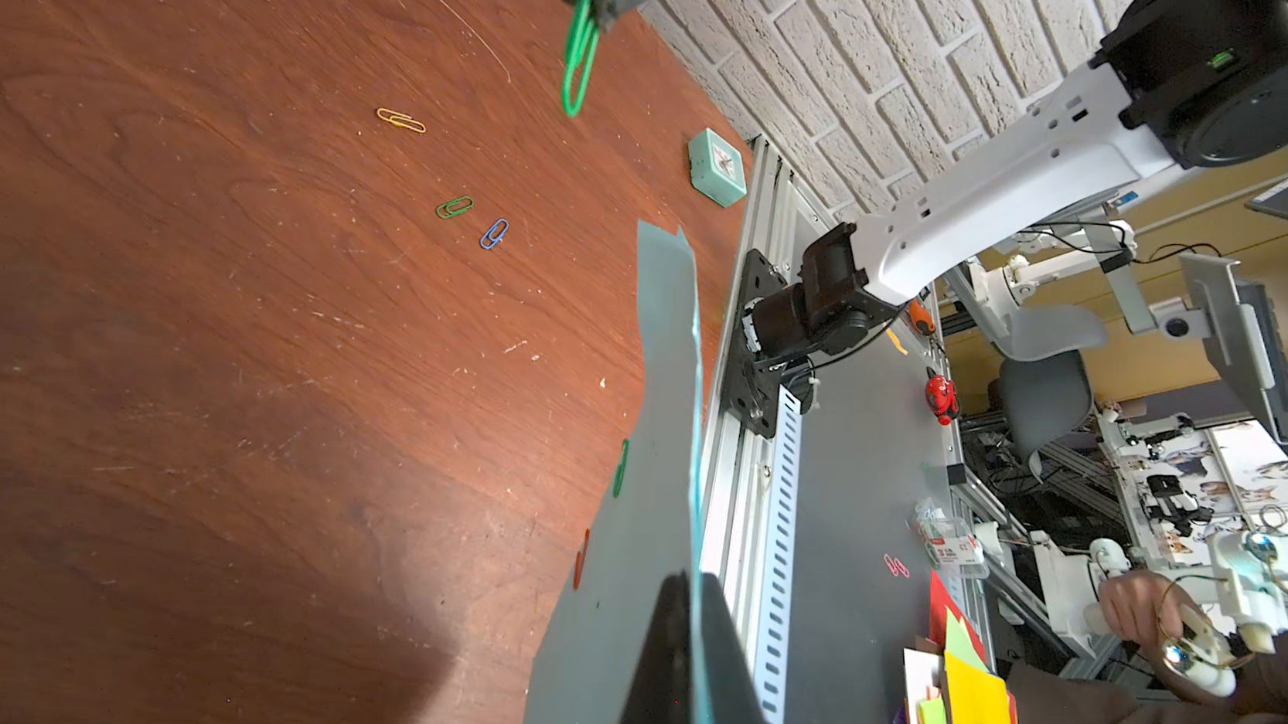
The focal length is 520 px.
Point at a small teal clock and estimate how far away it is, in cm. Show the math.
Location: (717, 167)
Endpoints: (687, 146), (746, 193)
Size in the image = √((746 - 687)² + (193 - 146)²) = 75 px
Physical size ≈ 7.8 cm
Depth = focal length · physical size / size in the image = 520 · 7.8 / 75 = 54.1 cm
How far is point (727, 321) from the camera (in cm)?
50.3
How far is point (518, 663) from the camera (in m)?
0.270
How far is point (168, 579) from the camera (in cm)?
19.3
